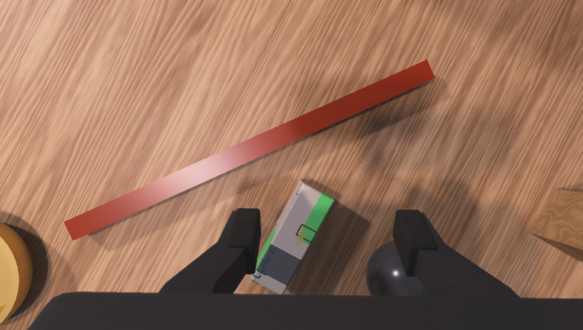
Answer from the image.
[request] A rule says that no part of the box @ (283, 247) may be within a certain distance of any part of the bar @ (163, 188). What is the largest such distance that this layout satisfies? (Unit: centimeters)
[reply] 2 cm
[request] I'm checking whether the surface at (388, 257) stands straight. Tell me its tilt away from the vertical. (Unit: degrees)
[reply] 26°
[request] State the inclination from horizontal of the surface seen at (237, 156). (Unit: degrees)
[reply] 0°
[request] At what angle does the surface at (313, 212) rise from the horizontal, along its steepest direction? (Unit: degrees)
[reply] 0°
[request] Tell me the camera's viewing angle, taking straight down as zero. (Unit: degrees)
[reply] 4°
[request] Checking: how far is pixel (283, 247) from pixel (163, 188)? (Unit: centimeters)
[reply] 7 cm
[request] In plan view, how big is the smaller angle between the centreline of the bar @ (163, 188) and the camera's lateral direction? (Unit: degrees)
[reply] 24°
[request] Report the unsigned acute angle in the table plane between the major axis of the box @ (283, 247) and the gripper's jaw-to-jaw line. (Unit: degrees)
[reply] 62°
